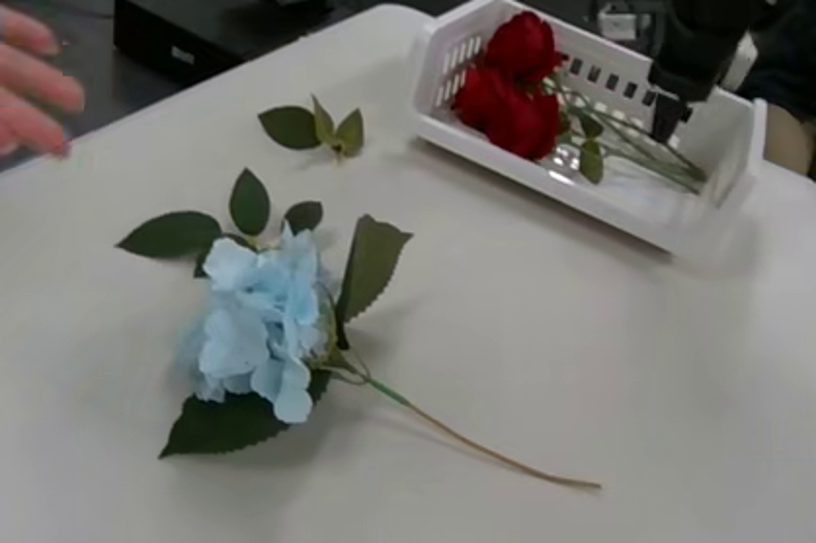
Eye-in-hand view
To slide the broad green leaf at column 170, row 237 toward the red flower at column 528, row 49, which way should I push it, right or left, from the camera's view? right
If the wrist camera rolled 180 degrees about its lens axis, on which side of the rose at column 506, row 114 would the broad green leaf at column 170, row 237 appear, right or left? right
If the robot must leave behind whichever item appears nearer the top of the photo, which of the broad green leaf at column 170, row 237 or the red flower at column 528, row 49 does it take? the broad green leaf
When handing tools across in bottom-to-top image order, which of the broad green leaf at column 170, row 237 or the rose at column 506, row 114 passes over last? the rose
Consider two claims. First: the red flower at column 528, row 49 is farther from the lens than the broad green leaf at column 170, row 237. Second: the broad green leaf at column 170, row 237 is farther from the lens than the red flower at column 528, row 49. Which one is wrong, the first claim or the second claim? the second claim
